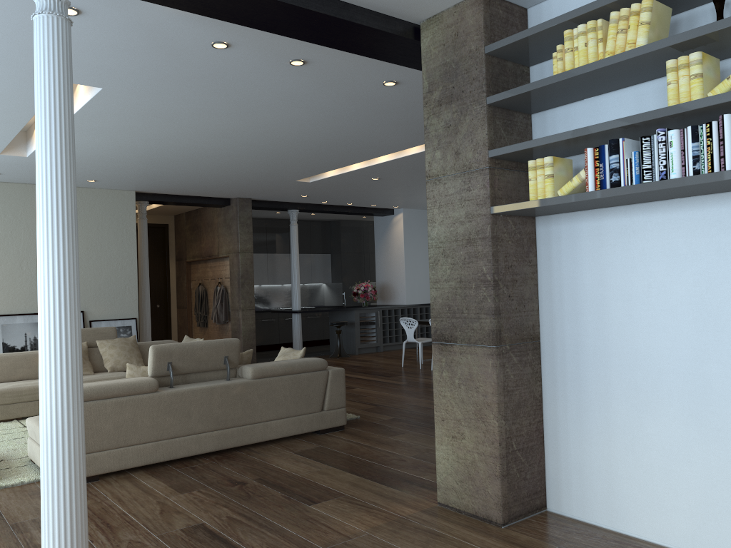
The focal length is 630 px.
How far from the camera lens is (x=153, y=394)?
4.91 m

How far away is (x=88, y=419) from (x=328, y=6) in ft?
10.8

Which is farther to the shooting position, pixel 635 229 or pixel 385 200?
pixel 385 200

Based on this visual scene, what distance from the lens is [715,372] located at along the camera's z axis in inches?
118

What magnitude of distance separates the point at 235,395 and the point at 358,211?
8.18 m

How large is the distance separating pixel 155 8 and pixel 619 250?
2.93 meters

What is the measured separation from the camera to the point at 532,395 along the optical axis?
3703 mm

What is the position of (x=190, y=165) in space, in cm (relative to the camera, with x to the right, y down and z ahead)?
(-227, -140, 819)

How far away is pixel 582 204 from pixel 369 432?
135 inches

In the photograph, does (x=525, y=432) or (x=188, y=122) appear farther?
(x=188, y=122)

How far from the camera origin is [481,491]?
3610mm

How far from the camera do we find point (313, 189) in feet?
34.4

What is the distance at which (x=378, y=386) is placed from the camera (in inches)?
338

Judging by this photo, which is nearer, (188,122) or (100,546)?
(100,546)

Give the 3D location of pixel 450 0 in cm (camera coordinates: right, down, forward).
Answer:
(49, -158, 366)

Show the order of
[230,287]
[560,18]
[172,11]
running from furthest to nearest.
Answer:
[230,287]
[172,11]
[560,18]

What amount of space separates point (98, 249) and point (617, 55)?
853 cm

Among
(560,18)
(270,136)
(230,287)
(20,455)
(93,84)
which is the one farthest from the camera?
(230,287)

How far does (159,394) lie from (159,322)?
8.71 meters

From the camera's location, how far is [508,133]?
3.65 metres

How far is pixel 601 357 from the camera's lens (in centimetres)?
345

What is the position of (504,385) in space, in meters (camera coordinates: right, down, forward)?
(0.78, 0.63, 3.55)

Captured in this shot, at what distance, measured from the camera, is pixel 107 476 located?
4758 mm
